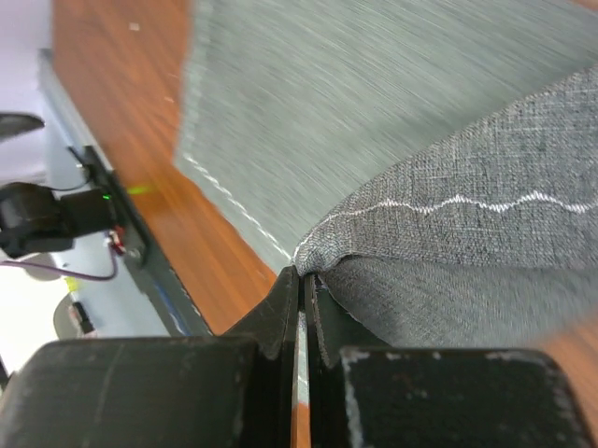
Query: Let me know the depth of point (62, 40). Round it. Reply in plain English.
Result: 53cm or so.
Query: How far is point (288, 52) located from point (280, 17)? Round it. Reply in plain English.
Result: Roughly 2cm.
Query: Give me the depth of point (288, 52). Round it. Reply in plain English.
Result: Looks like 25cm.
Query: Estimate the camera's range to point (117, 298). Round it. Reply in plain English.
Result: Roughly 68cm from the viewpoint.
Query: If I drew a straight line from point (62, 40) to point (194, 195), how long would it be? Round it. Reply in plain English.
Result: I get 36cm.
